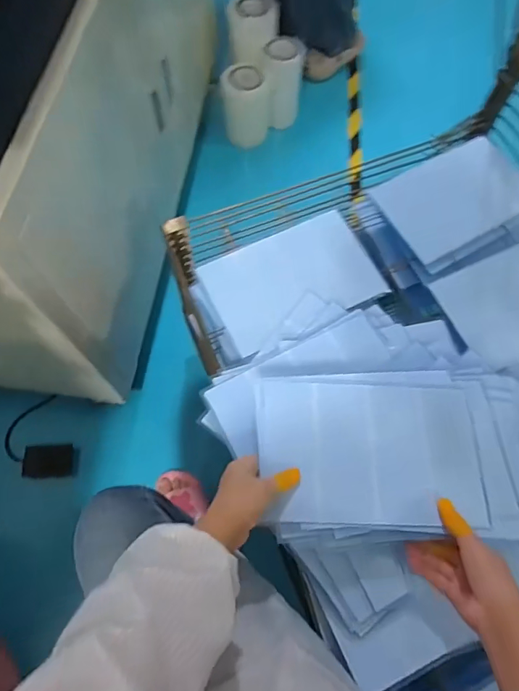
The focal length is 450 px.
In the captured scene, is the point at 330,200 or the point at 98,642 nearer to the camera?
the point at 98,642

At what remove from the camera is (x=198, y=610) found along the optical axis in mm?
337

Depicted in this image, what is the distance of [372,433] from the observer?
55.7 cm

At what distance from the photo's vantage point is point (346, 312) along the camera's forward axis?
2.278ft

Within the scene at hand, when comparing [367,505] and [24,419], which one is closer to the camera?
[367,505]

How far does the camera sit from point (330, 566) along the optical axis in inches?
21.52

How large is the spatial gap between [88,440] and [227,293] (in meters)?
0.60

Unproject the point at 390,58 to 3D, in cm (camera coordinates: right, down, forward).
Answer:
(43.7, -96.0, 150.2)

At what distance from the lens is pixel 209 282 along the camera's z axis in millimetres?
711

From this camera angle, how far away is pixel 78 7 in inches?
23.70

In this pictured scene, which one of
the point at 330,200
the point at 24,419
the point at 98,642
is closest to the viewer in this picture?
the point at 98,642

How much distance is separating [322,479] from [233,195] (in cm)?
105.6

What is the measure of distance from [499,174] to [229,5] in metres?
1.16

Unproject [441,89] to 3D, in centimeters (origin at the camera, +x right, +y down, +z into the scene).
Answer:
(55.3, -78.0, 136.9)

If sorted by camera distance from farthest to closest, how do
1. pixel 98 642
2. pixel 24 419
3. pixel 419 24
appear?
pixel 419 24 > pixel 24 419 > pixel 98 642

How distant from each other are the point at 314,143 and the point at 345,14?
518 mm

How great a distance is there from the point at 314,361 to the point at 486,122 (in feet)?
2.10

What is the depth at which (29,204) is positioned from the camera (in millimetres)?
534

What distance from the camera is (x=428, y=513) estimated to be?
1.732 ft

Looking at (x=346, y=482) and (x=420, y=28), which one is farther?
(x=420, y=28)

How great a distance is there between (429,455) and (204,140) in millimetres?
1263

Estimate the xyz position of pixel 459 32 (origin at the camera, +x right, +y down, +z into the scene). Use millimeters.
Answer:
(552, -867, 1243)

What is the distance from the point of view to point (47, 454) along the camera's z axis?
1045mm
